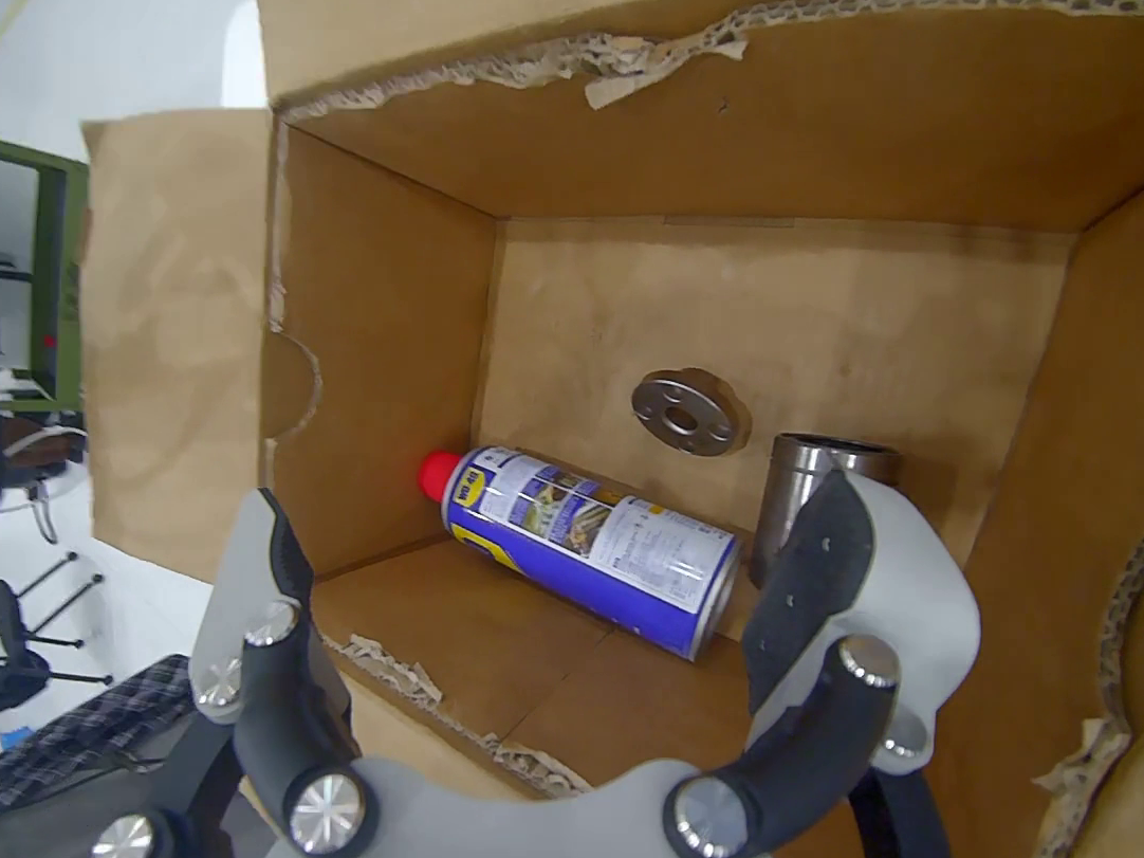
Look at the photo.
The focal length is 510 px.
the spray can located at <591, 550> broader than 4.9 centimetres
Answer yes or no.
Yes.
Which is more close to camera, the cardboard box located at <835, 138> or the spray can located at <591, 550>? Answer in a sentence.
That would be the cardboard box.
